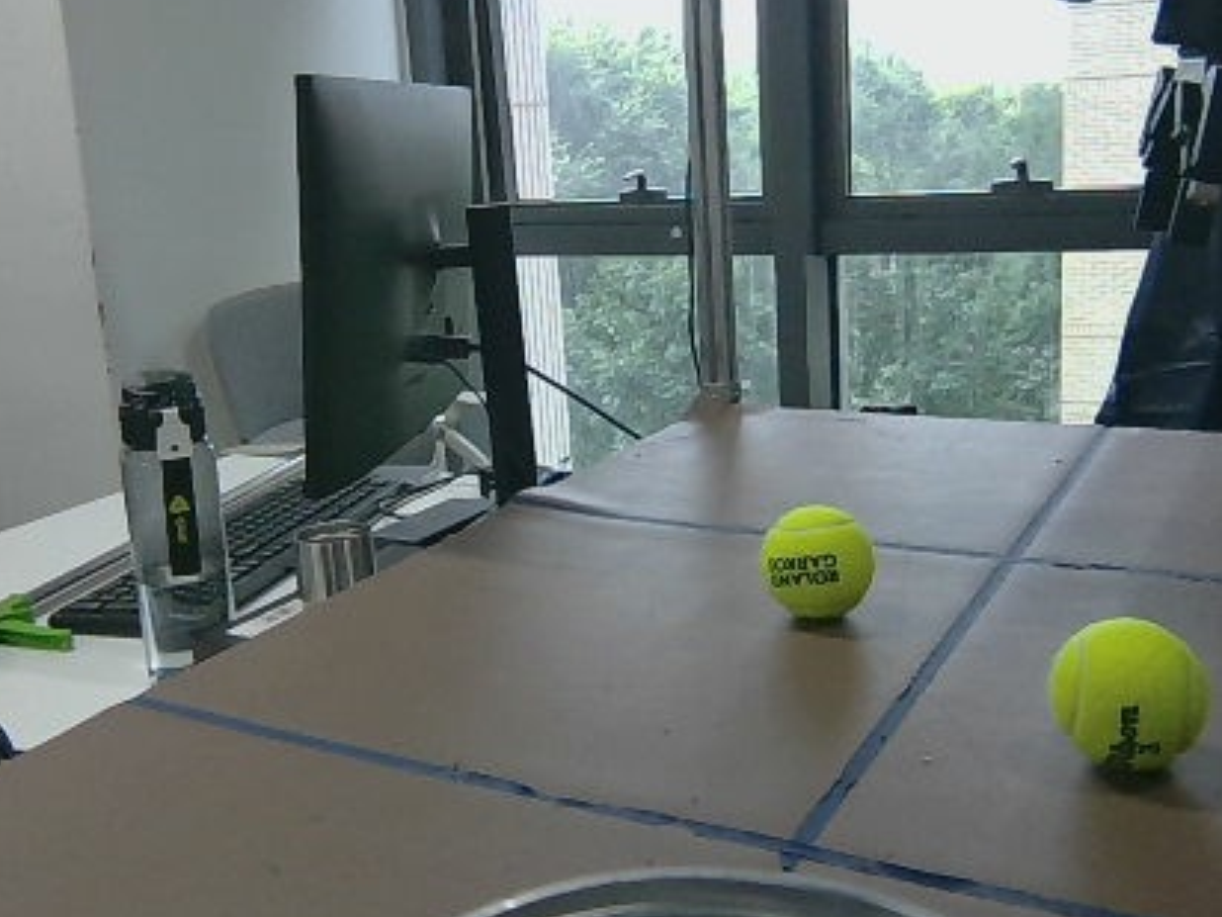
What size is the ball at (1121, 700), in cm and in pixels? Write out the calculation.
Physical size ≈ 6.6 cm
Edge pixels: (1077, 745), (1182, 640)
Size in the image = √((1182 − 1077)² + (745 − 640)²) = 148 px
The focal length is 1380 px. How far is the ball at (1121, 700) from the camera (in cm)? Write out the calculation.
Distance from the camera = focal length × physical size ÷ size in the image = 1380 × 6.6 ÷ 148 = 61.5 cm
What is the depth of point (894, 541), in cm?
96.9
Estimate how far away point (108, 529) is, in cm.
146.6
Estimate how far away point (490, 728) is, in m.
0.708
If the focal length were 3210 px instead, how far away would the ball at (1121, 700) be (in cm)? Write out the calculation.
Distance from the camera = focal length × physical size ÷ size in the image = 3210 × 6.6 ÷ 148 = 143.1 cm
